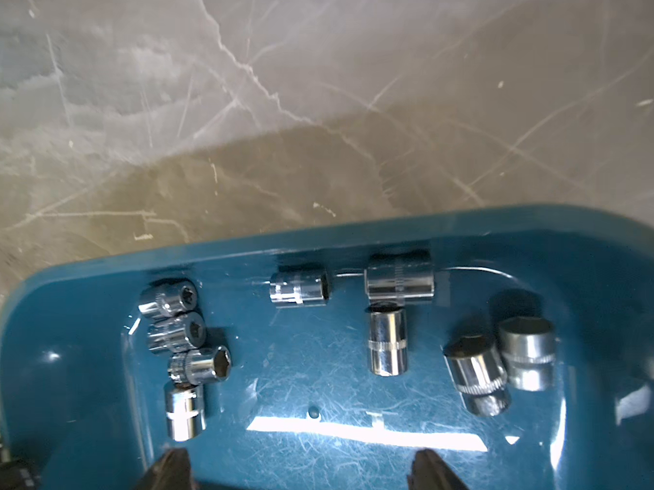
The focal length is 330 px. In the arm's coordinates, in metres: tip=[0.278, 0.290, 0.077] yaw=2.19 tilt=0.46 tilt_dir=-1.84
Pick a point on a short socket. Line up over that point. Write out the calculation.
Short socket: at (524, 334)
Going straight down, the gripper lands at: (333, 373)
Offset right in the image: about 0.074 m
Offset up in the image: about 0.028 m
Image right, in the arm's axes = (cos(yaw), sin(yaw)) = (cos(2.19), sin(2.19)) = (-0.580, 0.814)
Image up, in the arm's axes = (-sin(yaw), cos(yaw)) = (-0.814, -0.580)
Move = offset right * image right + offset up * image up = 0.074 * (-0.580, 0.814) + 0.028 * (-0.814, -0.580) = (-0.066, 0.044) m
New position = tip + move = (0.278, 0.290) + (-0.066, 0.044) = (0.212, 0.334) m
Length of the move = sqrt((-0.066)^2 + 0.044^2) = 0.079 m
Lined up to begin with (within 0.02 m)? 0.079 >= 0.02, so no
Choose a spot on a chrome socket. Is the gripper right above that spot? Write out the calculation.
Chrome socket: at (197, 366)
Going straight down, the gripper lands at: (333, 373)
Offset right in the image: about -0.065 m
Offset up in the image: about 0.002 m
Image right, in the arm's axes = (cos(yaw), sin(yaw)) = (cos(2.19), sin(2.19)) = (-0.580, 0.814)
Image up, in the arm's axes = (-sin(yaw), cos(yaw)) = (-0.814, -0.580)
Move = offset right * image right + offset up * image up = -0.065 * (-0.580, 0.814) + 0.002 * (-0.814, -0.580) = (0.036, -0.054) m
New position = tip + move = (0.278, 0.290) + (0.036, -0.054) = (0.314, 0.236) m
Length of the move = sqrt(0.036^2 + (-0.054)^2) = 0.065 m
Lined up (within 0.02 m)? 0.065 >= 0.02, so no
